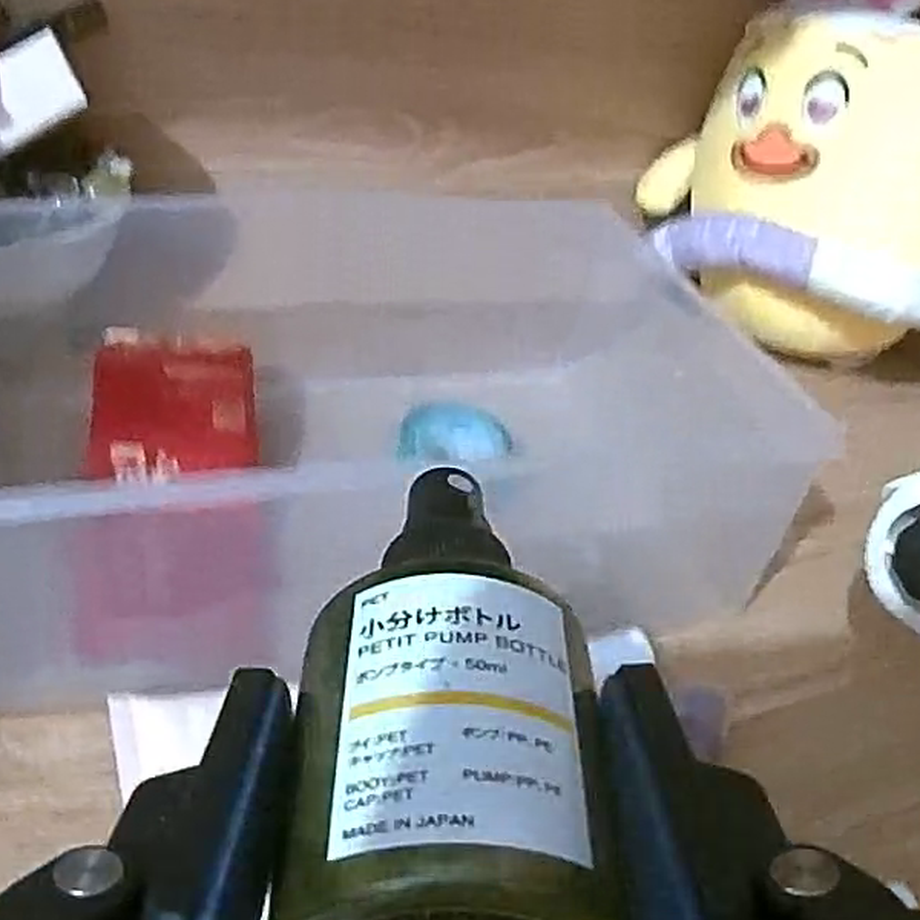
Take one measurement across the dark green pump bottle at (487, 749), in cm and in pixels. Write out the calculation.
Physical size ≈ 3.4 cm
Opposite edges: (295, 778), (595, 733)
Size in pixels = √((595 − 295)² + (778 − 733)²) = 303 px
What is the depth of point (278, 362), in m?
0.360
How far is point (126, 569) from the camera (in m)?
0.198
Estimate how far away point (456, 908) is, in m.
0.086
